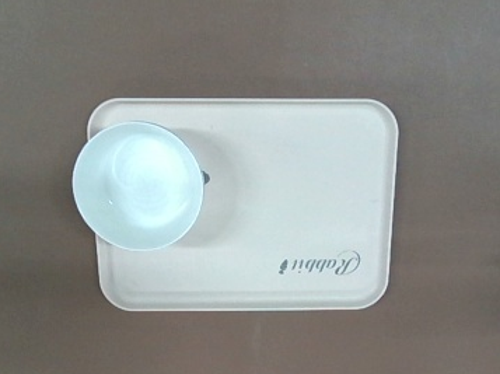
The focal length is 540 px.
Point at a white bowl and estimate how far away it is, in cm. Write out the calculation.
Pixel: (136, 174)
Endpoints: (73, 186), (202, 186)
Apparent size = 202 - 73 = 129 px
Actual size: about 11.9 cm
Depth = focal length * actual size / apparent size = 540 * 11.9 / 129 = 49.8 cm
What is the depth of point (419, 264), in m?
0.587
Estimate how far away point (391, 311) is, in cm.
60.1
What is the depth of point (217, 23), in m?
0.514
